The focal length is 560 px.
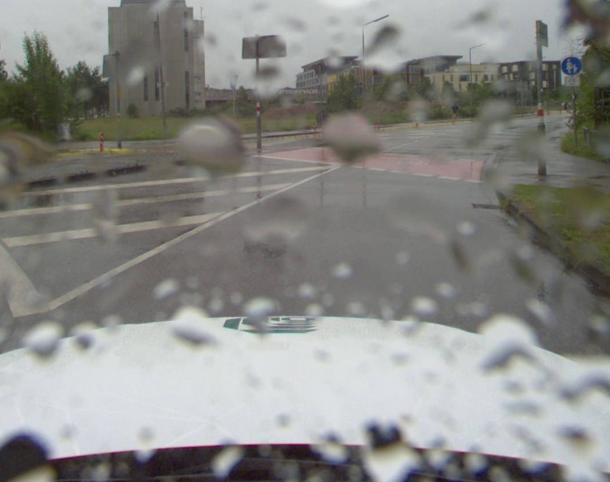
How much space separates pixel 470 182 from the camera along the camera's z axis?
40.8 ft

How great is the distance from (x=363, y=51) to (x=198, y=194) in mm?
38166

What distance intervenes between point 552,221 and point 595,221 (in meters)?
0.57

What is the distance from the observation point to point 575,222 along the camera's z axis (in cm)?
740

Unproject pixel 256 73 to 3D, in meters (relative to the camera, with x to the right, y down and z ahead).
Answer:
(-1.82, -6.04, 19.86)

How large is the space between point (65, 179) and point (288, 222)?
613 cm

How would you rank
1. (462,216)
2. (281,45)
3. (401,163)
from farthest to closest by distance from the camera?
(281,45)
(401,163)
(462,216)

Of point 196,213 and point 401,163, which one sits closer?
point 196,213

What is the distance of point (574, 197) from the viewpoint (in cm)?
983

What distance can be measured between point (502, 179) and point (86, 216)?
8935 millimetres

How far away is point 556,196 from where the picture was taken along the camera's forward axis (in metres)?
9.81

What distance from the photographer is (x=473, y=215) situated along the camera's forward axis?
8.82 meters

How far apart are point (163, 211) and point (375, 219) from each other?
3271 millimetres

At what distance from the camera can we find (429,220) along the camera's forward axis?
824cm

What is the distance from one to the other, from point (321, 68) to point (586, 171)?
41.6 ft

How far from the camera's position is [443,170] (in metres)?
14.5

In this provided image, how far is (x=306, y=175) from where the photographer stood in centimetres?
1351

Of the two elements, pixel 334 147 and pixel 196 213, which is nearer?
pixel 196 213

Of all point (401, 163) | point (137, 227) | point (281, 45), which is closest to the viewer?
point (137, 227)

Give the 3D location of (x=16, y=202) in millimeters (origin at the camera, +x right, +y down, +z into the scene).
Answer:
(-5766, -713, 10832)

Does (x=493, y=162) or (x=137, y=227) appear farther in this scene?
(x=493, y=162)

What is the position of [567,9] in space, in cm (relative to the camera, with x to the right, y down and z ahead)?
(320, -278, 666)

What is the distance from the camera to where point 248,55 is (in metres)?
20.0
